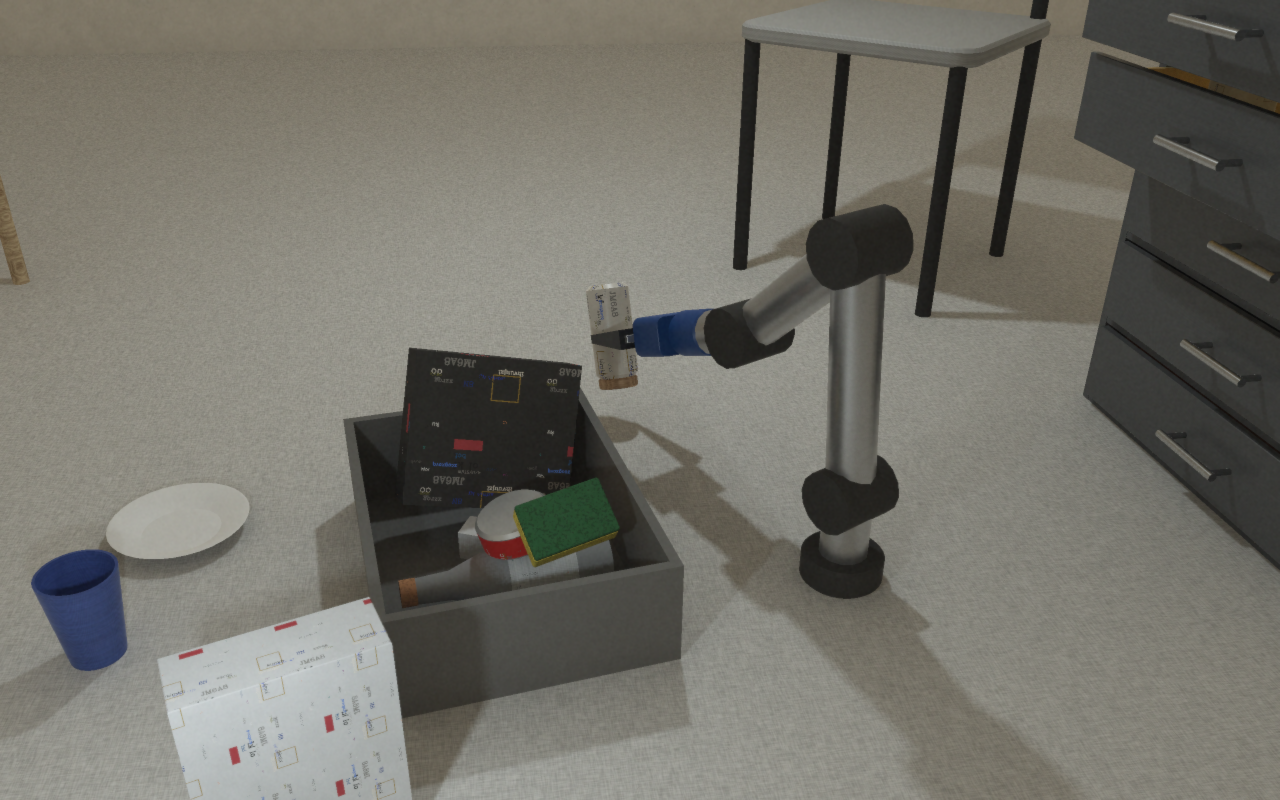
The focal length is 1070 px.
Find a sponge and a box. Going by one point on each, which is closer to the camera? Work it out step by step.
Sponge: at (565, 522), depth ≈ 110.9 cm
Box: at (484, 427), depth ≈ 126.0 cm
Comparison: 110.9 < 126.0
Answer: sponge
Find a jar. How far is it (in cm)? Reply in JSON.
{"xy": [604, 320], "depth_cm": 148.2}
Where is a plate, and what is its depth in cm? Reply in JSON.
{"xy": [177, 521], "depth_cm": 131.7}
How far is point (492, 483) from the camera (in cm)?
126.9
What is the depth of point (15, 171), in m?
2.63
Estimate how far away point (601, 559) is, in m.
1.18
